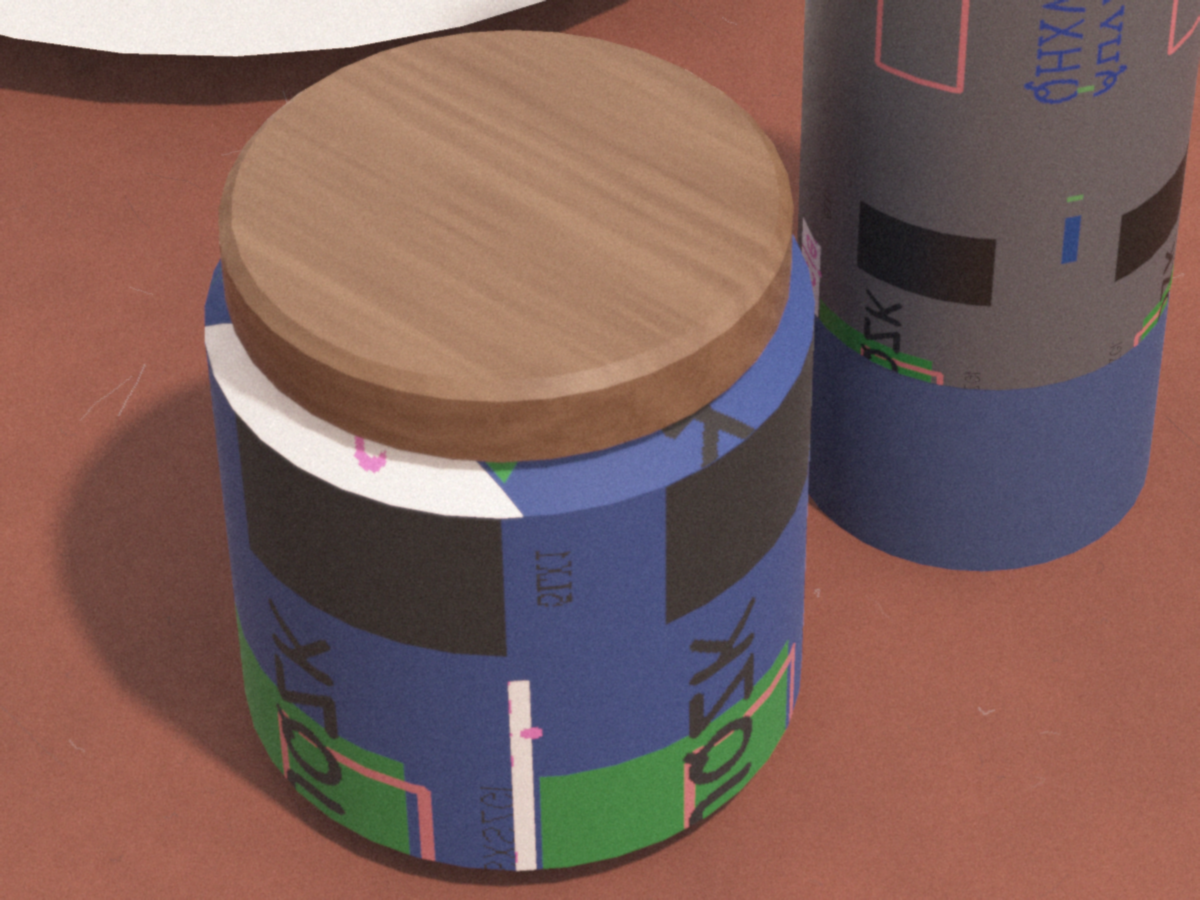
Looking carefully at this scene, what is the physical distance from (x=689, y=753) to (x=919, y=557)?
7.5 cm

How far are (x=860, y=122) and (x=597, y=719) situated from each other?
9.8cm

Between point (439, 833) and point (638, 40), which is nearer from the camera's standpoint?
point (439, 833)

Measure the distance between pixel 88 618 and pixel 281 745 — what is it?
0.177ft

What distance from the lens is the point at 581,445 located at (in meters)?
0.497

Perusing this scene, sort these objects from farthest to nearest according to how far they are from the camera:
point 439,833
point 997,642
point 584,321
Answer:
point 997,642
point 439,833
point 584,321

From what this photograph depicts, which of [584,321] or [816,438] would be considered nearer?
[584,321]

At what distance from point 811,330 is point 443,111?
6.1 cm

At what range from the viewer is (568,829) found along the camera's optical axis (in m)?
0.544

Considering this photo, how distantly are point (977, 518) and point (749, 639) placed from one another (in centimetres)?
6.9

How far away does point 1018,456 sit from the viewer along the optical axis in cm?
58.5

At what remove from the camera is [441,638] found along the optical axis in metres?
0.517

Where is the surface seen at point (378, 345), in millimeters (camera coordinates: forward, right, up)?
(495, -30, 14)

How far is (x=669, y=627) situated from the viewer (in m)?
0.523

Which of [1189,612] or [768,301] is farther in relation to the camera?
[1189,612]

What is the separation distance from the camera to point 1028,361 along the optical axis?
0.571m

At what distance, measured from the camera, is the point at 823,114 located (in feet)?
1.838

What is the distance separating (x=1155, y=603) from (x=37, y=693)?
0.588 feet

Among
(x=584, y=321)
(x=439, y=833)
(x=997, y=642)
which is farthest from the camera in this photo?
(x=997, y=642)

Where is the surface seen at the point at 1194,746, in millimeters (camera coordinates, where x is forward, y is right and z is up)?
(574, 92, -46)

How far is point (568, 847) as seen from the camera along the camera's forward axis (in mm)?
547

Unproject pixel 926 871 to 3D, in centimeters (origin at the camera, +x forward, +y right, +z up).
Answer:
(55.6, 4.9, -6.3)

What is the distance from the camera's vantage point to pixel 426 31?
26.81 inches
